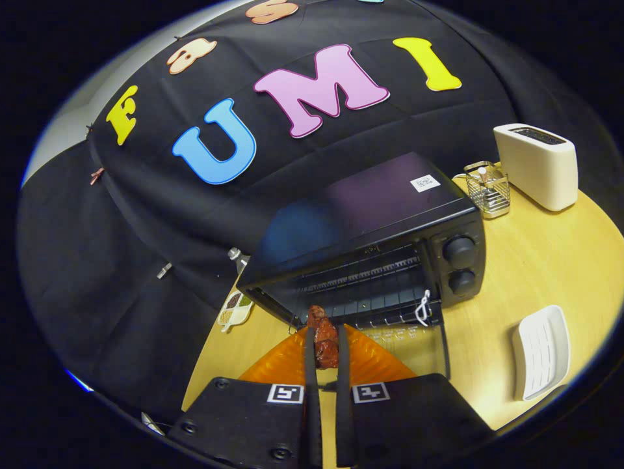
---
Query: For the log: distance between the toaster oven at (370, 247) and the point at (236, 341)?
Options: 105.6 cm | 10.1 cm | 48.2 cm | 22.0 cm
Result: 48.2 cm
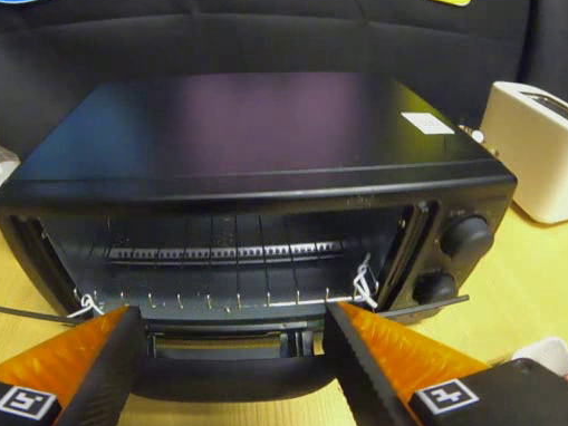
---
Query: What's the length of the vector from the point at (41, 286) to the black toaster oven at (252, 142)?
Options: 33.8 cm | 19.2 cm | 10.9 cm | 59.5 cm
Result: 19.2 cm
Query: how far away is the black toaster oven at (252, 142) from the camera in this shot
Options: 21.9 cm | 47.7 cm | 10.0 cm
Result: 21.9 cm
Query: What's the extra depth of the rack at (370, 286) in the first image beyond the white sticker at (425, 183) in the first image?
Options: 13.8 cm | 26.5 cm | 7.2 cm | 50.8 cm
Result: 13.8 cm
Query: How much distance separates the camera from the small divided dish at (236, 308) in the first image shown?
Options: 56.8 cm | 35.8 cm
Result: 56.8 cm
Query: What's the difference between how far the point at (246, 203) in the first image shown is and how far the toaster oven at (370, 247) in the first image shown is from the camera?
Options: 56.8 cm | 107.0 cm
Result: 56.8 cm
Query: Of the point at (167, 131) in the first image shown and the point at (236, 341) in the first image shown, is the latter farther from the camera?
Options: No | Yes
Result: No
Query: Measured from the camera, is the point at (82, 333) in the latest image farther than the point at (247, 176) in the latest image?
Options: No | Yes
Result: No
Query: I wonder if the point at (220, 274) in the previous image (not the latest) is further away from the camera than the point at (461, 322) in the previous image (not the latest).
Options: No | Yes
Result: Yes
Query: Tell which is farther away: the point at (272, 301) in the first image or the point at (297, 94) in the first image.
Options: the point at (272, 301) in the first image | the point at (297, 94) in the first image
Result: the point at (297, 94) in the first image
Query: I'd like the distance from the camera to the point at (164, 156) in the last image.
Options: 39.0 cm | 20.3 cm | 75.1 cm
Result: 20.3 cm
